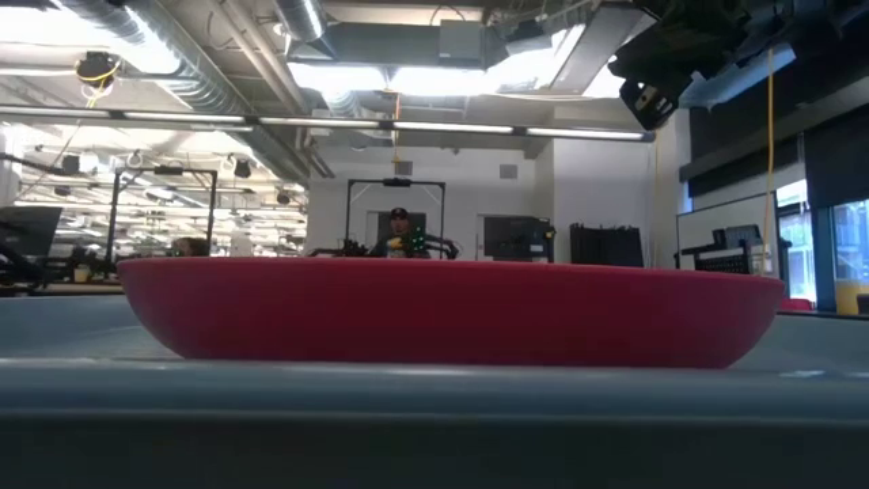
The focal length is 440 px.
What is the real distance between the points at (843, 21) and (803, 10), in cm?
8.5
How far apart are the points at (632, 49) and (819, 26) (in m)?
0.196
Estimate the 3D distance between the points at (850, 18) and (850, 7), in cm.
2.2
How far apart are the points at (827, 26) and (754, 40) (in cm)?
8.5
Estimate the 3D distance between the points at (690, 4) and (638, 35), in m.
0.046
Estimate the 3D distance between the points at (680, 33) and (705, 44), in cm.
2.0
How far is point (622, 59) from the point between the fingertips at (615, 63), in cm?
0.9
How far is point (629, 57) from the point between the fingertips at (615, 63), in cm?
1.2
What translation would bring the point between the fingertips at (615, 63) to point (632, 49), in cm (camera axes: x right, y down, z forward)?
0.9, -0.6, -0.9
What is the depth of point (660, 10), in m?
0.395
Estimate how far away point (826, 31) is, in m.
0.380
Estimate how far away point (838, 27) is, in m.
0.375
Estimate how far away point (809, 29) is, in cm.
38.7
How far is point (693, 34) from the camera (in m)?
0.328
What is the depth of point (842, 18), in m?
0.398
